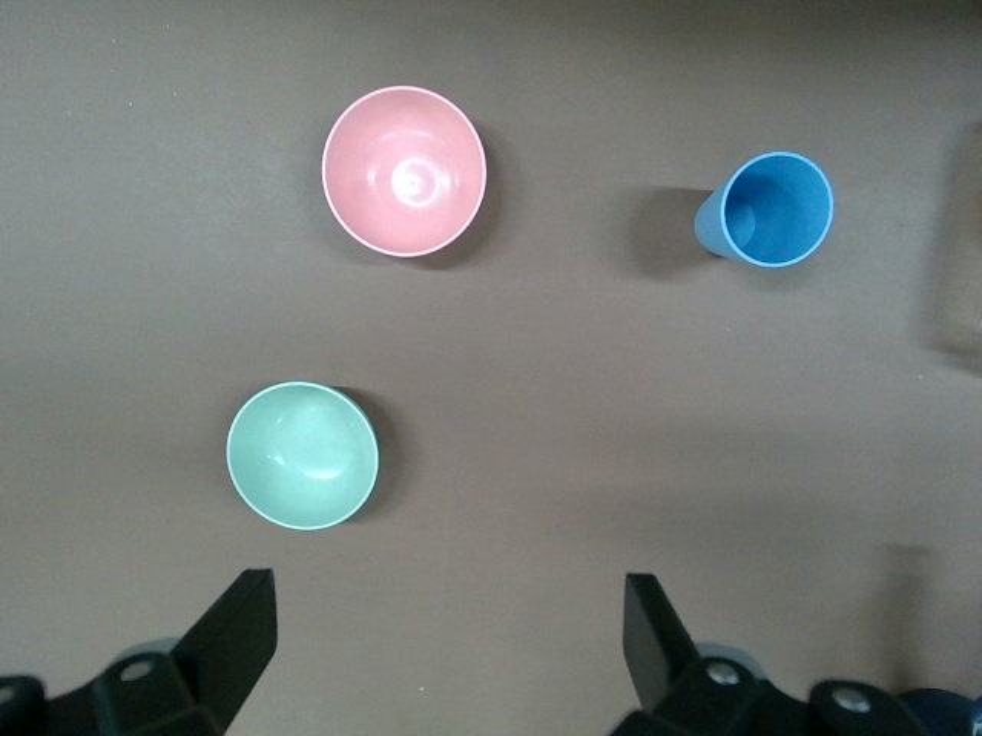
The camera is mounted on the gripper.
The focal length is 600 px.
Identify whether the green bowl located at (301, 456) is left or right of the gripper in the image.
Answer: Left
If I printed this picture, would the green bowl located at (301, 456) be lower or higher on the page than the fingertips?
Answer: Higher
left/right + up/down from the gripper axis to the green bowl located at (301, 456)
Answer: Left by 17.2 cm, down by 7.0 cm
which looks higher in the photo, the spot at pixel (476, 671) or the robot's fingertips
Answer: The robot's fingertips
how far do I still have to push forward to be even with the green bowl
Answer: 40.4 cm
